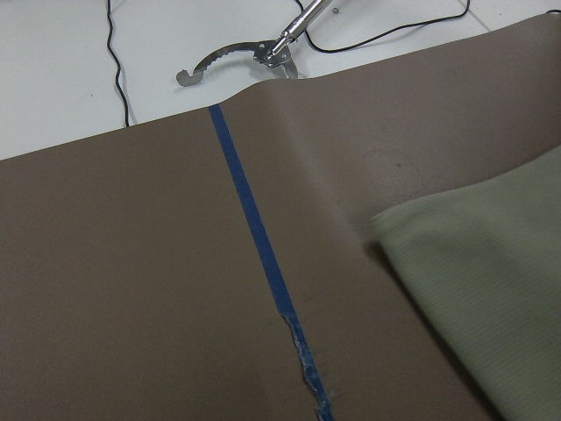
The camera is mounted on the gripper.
camera-nearest of the surface at (529, 21) and the surface at (221, 262):
The surface at (221, 262)
camera-nearest of the surface at (263, 317) and the surface at (472, 143):
The surface at (263, 317)
distance camera to the surface at (362, 248):
11in
